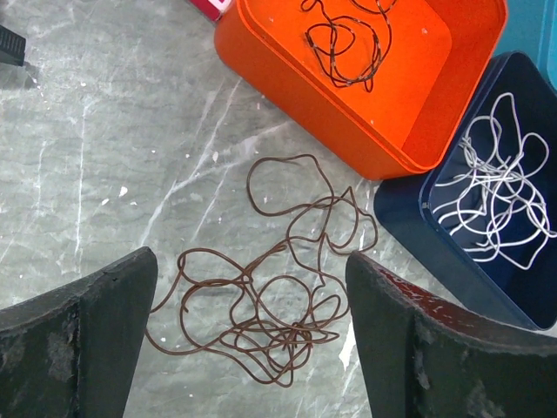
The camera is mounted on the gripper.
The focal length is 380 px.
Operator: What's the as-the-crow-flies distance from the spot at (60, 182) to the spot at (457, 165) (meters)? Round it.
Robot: 0.34 m
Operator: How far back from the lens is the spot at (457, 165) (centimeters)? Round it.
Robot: 36 cm
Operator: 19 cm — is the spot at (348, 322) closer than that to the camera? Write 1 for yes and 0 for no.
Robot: 0
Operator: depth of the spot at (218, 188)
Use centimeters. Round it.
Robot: 27 cm
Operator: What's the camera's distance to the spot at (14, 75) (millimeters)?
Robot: 217 mm
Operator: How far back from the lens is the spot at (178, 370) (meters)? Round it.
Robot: 0.25 m
